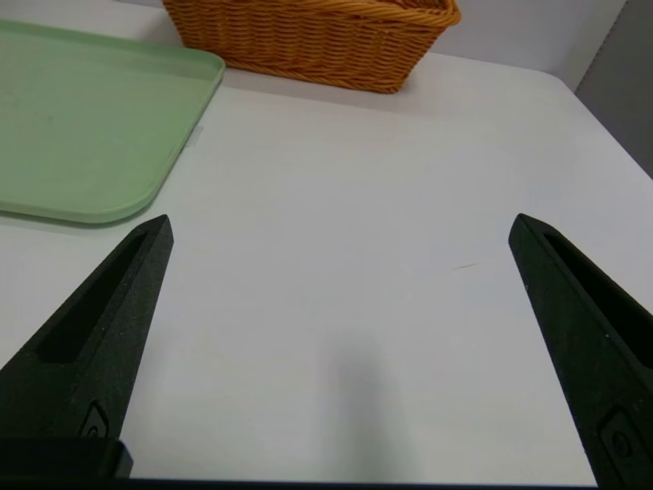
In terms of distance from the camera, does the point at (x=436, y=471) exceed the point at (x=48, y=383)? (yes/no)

yes

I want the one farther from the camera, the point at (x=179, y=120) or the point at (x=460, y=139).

the point at (x=460, y=139)

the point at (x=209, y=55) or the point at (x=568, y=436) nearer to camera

the point at (x=568, y=436)

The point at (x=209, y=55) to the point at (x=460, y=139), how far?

249 mm

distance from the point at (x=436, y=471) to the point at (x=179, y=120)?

292 mm

